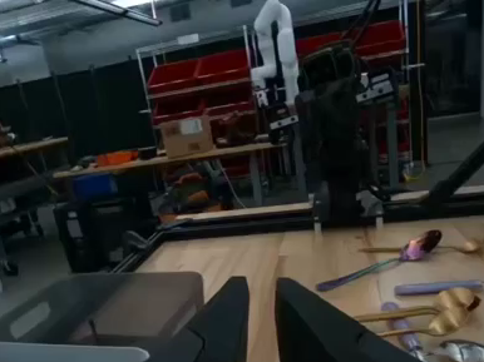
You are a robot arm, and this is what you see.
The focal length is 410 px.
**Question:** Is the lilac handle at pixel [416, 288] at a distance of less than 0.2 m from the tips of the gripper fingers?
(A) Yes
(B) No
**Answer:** (B)

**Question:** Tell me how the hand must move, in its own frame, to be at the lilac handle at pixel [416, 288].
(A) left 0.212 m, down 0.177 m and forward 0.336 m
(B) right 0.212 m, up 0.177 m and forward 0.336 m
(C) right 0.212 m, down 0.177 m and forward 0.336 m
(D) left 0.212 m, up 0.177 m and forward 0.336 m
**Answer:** (C)

